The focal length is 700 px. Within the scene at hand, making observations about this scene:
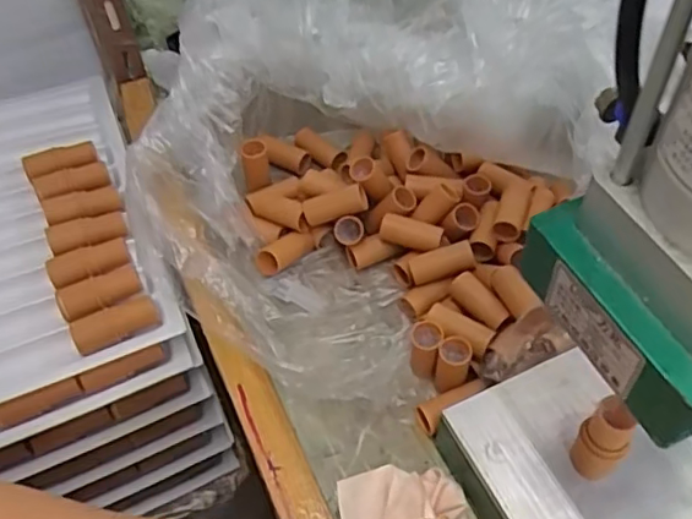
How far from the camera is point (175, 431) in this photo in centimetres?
58.1

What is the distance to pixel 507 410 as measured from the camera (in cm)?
40.9

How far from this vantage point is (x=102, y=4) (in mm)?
600

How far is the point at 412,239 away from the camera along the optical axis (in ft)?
1.708

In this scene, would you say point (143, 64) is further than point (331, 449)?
Yes

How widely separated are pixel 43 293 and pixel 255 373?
177 mm

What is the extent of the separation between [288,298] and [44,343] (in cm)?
17.0

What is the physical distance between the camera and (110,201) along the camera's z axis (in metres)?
0.564

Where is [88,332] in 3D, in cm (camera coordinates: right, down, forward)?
(-17.5, 5.0, 48.5)

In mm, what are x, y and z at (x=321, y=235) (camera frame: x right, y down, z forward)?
(-19, -18, 540)

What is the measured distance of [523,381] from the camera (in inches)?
16.62

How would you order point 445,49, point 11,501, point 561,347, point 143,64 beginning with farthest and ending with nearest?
1. point 143,64
2. point 445,49
3. point 561,347
4. point 11,501

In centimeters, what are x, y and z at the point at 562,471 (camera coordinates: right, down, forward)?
(12.0, 11.8, 38.4)

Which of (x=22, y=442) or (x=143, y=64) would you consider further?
(x=143, y=64)

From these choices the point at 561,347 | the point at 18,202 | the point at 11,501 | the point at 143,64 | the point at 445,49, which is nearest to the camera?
the point at 11,501

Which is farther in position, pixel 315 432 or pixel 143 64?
pixel 143 64

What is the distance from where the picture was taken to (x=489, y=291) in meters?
0.478

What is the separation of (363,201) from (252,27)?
0.151 metres

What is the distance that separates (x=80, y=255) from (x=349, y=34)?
0.859 ft

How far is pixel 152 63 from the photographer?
2.225 ft

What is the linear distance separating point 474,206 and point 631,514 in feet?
0.803

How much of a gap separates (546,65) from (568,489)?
0.268 metres

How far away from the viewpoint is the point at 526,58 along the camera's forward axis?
1.491ft
